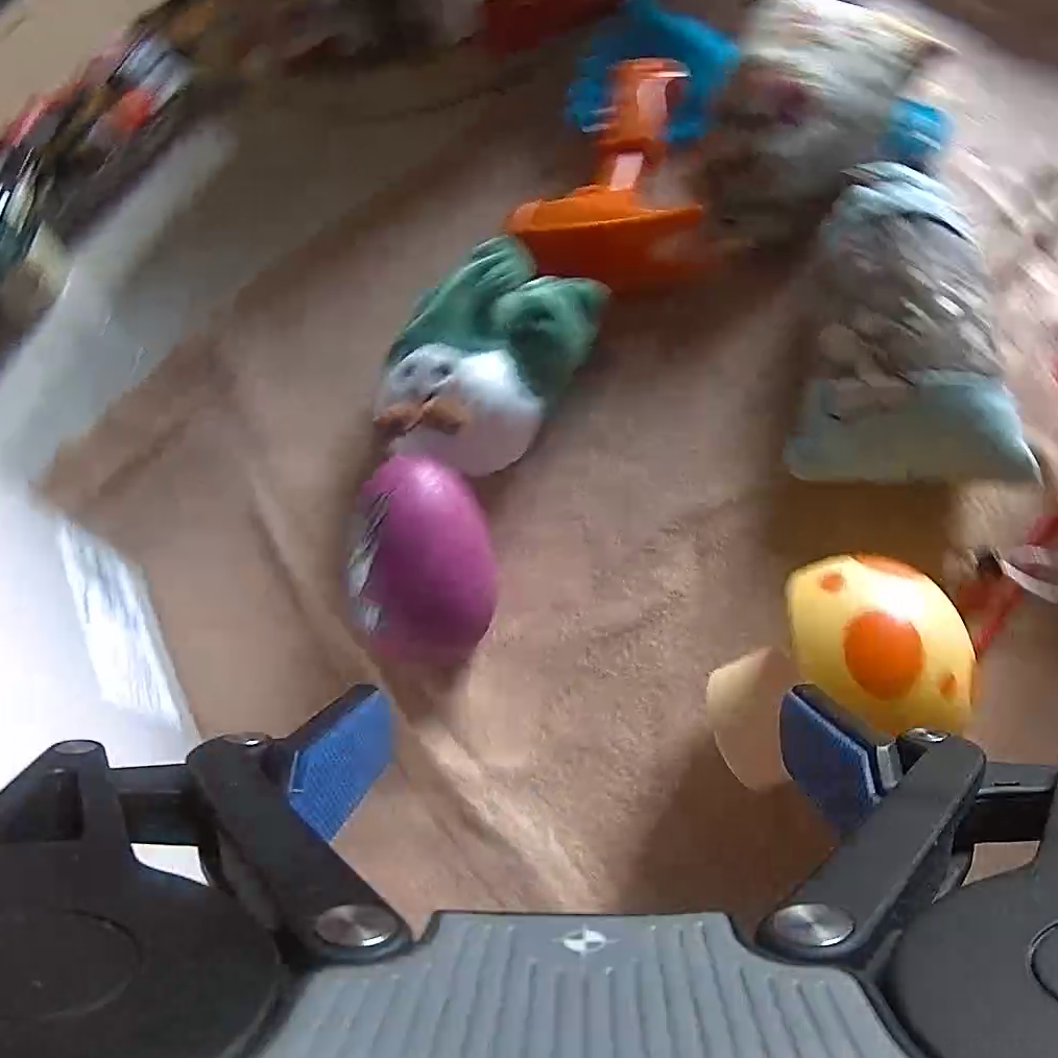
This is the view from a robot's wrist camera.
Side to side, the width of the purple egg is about 4.5 centimetres.
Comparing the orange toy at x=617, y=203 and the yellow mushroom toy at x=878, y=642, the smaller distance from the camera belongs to the yellow mushroom toy.
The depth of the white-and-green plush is 24.4 centimetres.
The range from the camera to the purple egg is 22.0 centimetres.
